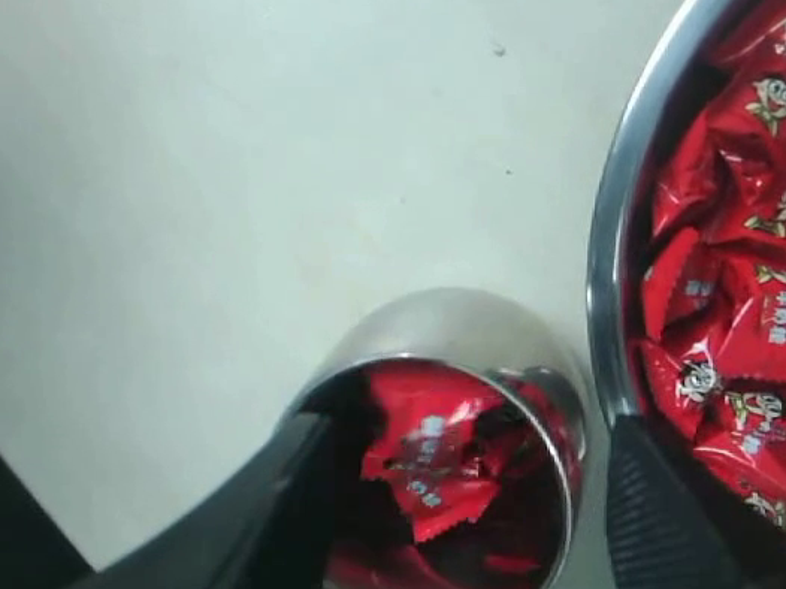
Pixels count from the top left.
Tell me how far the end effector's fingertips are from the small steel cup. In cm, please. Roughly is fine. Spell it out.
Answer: Six centimetres
